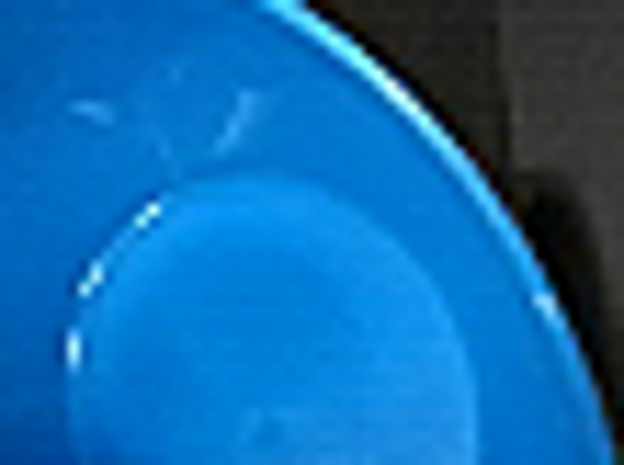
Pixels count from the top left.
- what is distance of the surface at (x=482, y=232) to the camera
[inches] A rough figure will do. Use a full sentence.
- Measured from the camera, the surface at (x=482, y=232) is 6 inches away.
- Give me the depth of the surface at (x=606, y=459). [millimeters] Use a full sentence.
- The surface at (x=606, y=459) sits 124 millimeters from the camera.
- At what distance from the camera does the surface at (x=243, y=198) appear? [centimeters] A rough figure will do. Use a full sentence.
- The camera sees the surface at (x=243, y=198) at a depth of 19 centimeters.
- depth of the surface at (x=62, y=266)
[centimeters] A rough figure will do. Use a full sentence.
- The distance from the camera to the surface at (x=62, y=266) is 21 centimeters.
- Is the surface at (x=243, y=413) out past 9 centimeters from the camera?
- yes
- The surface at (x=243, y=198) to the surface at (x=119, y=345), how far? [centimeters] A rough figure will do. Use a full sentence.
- distance from the surface at (x=243, y=198) to the surface at (x=119, y=345) is roughly 4 centimeters
